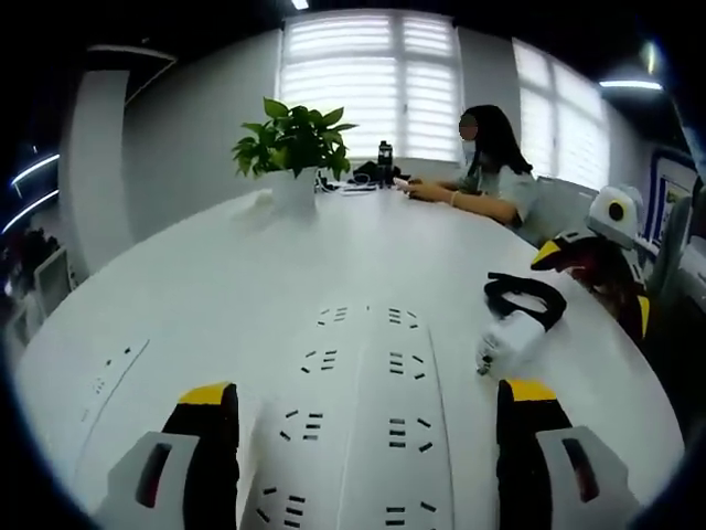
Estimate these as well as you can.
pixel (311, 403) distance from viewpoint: 0.107m
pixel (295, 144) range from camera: 0.526m
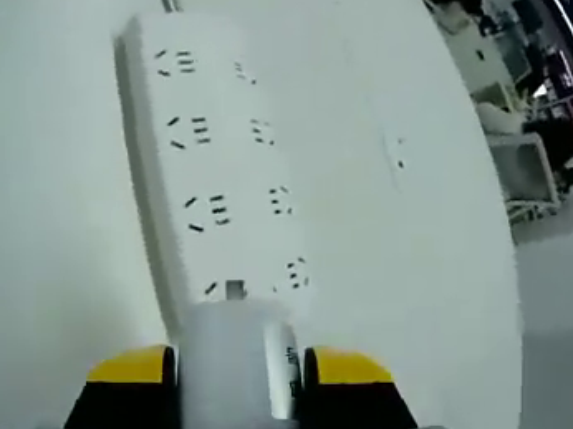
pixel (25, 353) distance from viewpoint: 0.128m
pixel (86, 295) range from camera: 0.158m
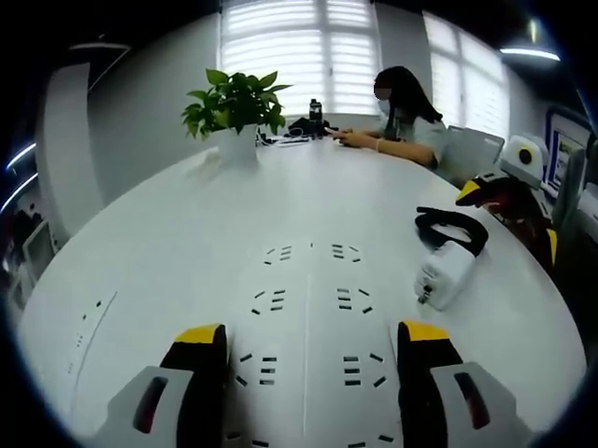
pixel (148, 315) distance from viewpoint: 0.127m
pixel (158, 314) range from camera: 0.131m
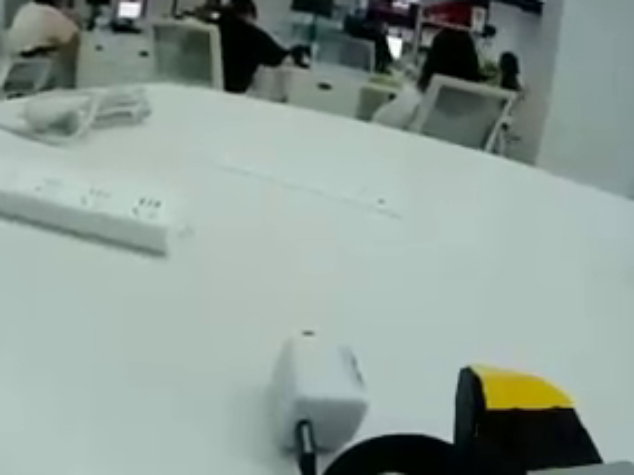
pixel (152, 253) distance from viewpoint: 0.357m
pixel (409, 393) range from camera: 0.274m
